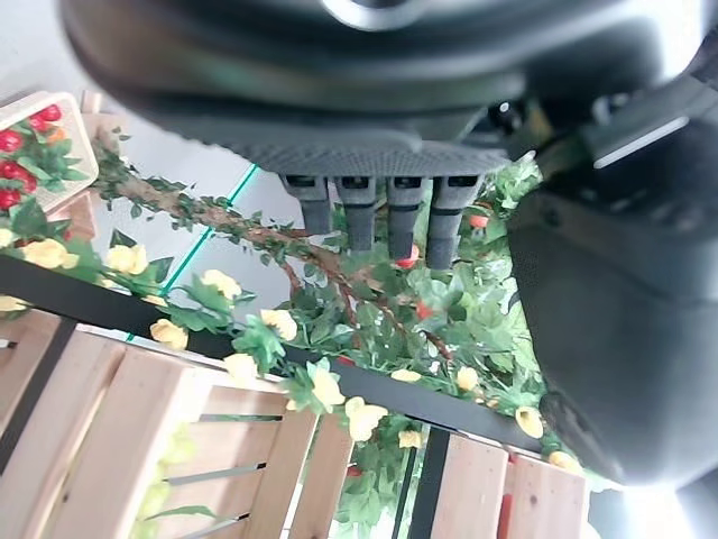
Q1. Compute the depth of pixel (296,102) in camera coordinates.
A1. 4.9 cm

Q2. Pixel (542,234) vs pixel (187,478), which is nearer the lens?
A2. pixel (542,234)

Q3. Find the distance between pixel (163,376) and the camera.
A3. 23.7 cm

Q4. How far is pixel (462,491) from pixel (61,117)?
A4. 135.8 cm

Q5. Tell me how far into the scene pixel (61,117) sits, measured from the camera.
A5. 95.8 cm

